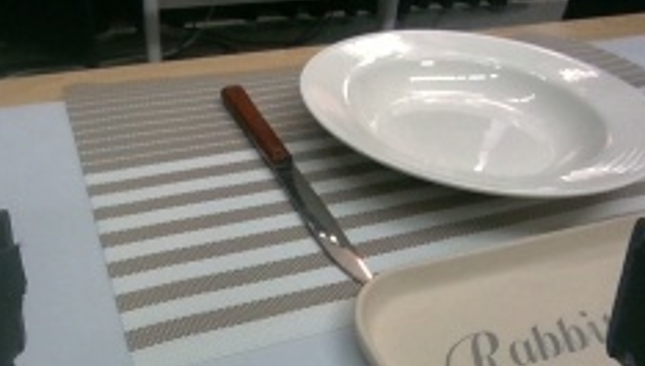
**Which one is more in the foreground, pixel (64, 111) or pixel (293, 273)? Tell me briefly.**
Pixel (293, 273) is nearer.

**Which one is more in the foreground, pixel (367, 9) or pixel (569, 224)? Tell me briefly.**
Pixel (569, 224) is nearer.

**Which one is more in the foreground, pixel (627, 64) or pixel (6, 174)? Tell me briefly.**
Pixel (6, 174) is nearer.

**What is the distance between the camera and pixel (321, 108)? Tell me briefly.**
Around 34.9cm.

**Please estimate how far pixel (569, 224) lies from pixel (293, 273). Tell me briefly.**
That's roughly 15.3cm.

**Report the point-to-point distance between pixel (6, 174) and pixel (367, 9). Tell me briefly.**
My estimate is 226.8cm.

